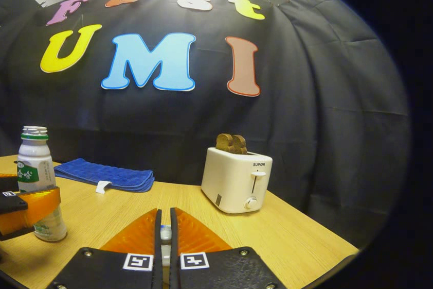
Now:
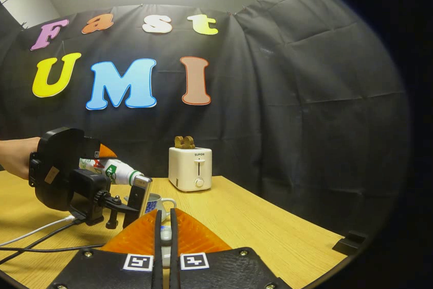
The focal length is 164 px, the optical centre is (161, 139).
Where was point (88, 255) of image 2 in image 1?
on the gripper
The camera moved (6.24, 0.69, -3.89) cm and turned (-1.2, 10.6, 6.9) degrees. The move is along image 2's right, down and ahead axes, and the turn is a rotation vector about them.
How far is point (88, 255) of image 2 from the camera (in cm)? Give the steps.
In image 1: it moves with the camera, so can't triangulate
Depth by eye ≈ 5.9 cm
